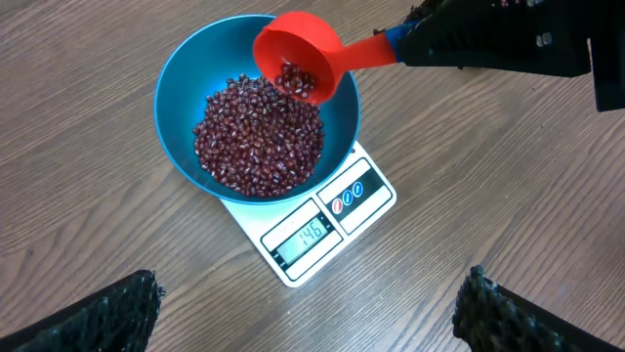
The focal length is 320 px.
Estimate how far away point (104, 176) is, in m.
0.330
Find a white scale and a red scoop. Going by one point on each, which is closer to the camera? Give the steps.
White scale: pixel (303, 229), depth ≈ 32.3 cm
Red scoop: pixel (298, 40), depth ≈ 20.2 cm
Compare the depths: 20.2 < 32.3
Closer: red scoop
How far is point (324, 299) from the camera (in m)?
0.327
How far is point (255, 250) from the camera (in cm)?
33.0
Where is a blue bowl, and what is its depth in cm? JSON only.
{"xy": [213, 55], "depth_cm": 29.3}
